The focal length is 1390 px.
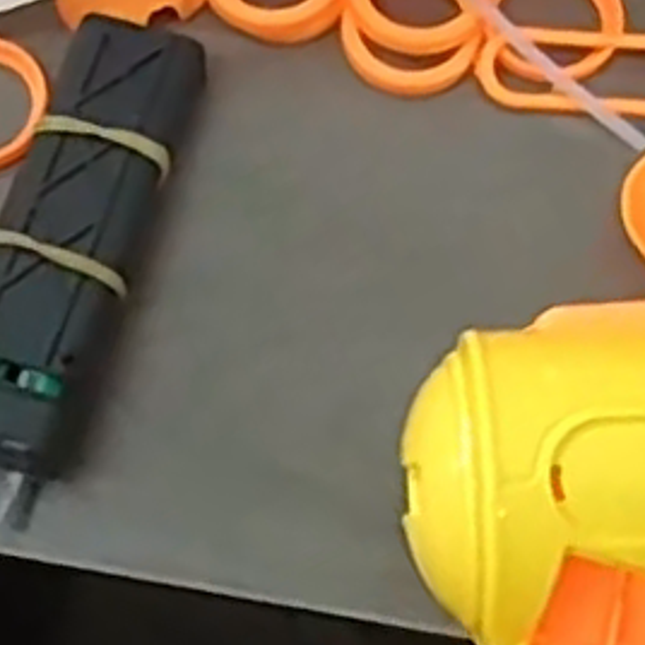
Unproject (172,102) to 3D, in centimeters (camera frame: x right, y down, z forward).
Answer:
(-3.6, -5.3, 32.9)

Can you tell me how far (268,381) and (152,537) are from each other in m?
0.044

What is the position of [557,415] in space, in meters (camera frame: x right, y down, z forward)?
(0.040, 0.016, 0.241)

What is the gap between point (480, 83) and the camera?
34.4 cm

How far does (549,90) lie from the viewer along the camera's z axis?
0.342 metres

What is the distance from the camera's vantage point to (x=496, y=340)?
0.257 metres

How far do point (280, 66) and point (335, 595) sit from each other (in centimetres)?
13.1

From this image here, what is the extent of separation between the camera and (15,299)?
303 millimetres

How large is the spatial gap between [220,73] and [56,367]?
92mm

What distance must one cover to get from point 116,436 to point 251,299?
1.77 inches

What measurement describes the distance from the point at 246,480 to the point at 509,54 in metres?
0.123

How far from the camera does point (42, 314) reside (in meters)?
0.302

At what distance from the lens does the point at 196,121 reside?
1.117ft

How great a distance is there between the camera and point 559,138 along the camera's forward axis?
33.9 centimetres

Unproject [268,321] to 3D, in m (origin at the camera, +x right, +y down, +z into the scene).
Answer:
(-0.013, 0.000, 0.327)

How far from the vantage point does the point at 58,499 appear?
1.033 feet

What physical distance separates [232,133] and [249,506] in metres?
0.092

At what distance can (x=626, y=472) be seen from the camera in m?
0.239
